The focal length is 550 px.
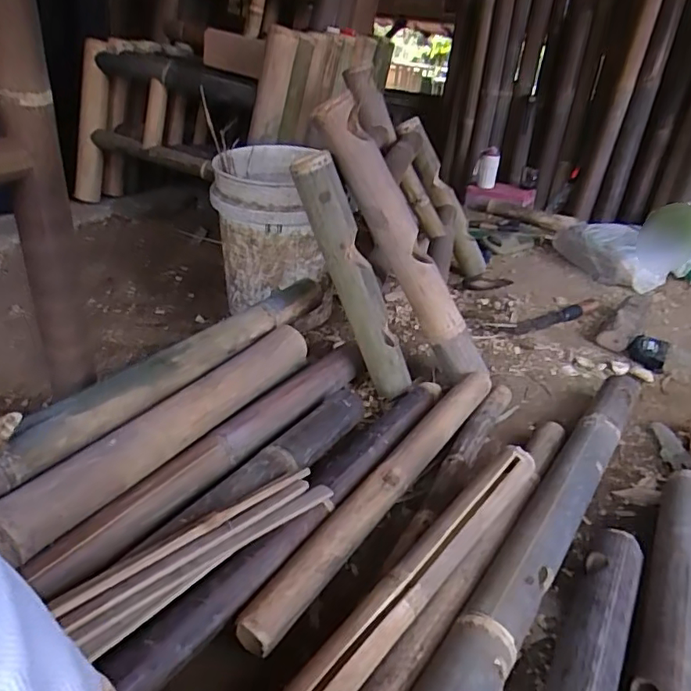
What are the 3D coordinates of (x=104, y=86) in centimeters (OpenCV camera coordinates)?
(-71.1, -76.4, 161.8)

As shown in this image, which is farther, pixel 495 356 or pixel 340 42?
pixel 340 42

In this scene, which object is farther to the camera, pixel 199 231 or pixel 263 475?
pixel 199 231

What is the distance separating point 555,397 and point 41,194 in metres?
0.989

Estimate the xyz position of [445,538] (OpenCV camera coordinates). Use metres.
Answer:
(0.126, 0.243, 0.688)

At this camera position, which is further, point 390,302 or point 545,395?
point 390,302

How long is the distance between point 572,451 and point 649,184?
6.009ft

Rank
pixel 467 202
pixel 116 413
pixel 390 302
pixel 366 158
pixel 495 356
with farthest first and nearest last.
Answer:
pixel 467 202 → pixel 390 302 → pixel 495 356 → pixel 366 158 → pixel 116 413

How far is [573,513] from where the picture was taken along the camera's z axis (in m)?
0.796

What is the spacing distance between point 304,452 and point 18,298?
0.894 metres

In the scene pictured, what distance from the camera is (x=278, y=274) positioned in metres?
1.207

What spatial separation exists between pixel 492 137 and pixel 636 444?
2.075 m

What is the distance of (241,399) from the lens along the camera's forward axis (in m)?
0.889

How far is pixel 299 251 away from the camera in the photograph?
3.887 feet

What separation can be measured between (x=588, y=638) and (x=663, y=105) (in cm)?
229.6

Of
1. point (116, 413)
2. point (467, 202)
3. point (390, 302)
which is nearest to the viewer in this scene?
point (116, 413)

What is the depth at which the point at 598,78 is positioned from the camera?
2.479 m

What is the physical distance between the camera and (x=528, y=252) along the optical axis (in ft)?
6.329

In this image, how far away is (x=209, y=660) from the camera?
629 mm

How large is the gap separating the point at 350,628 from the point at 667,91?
244.7cm

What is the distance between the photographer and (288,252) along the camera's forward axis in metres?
1.174

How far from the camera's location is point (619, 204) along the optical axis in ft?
7.758

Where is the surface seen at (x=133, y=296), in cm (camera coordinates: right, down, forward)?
(-54.0, -12.4, 139.7)
